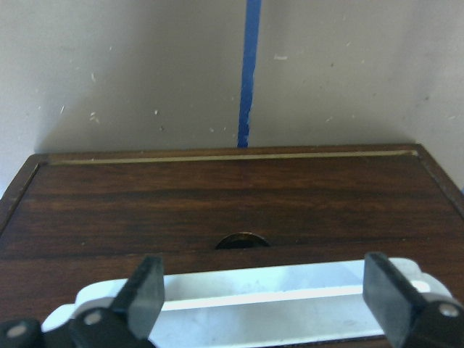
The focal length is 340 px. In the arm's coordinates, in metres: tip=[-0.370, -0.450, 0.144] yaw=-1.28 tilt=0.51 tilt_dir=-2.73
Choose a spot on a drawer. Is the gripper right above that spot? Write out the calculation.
Drawer: at (232, 204)
Where the gripper would land: (241, 99)
Offset right in the image ≈ -0.013 m
Offset up in the image ≈ -0.049 m
Image right, in the arm's axes = (cos(yaw), sin(yaw)) = (cos(-1.28), sin(-1.28)) = (0.287, -0.958)
Image up, in the arm's axes = (-sin(yaw), cos(yaw)) = (0.958, 0.287)
Move = offset right × image right + offset up × image up = -0.013 × (0.287, -0.958) + (-0.049) × (0.958, 0.287) = (-0.051, -0.002) m
Target = tip + move = (-0.370, -0.450) + (-0.051, -0.002) = (-0.421, -0.452) m
Length of the move = √((-0.051)² + (-0.002)²) = 0.051 m
Lined up (within 0.02 m)? 0.051 ≥ 0.02, so no
